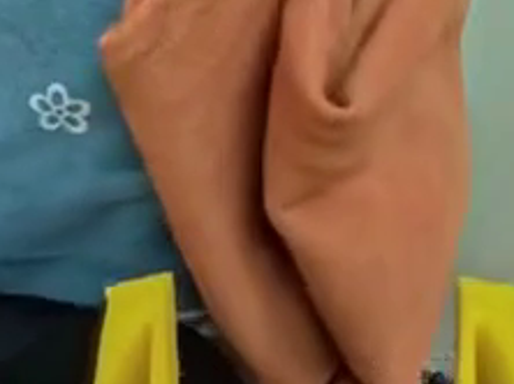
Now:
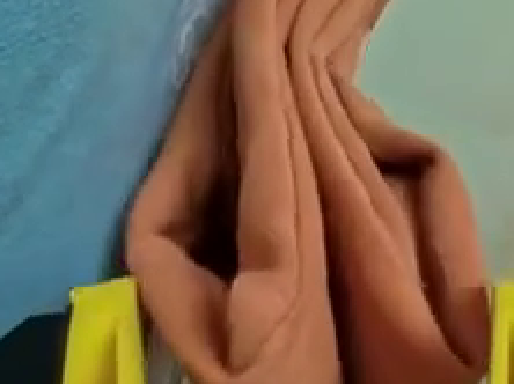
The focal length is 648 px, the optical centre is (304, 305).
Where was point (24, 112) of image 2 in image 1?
out of view
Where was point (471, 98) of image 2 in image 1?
out of view
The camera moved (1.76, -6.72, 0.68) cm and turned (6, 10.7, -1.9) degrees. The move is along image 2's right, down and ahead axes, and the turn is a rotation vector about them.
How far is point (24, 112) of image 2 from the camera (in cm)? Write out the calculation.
Same point in image 1: out of view, so can't triangulate
Depth ≈ 17.3 cm
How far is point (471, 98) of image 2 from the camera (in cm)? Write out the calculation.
Same point in image 1: out of view, so can't triangulate
Depth ≈ 134.6 cm
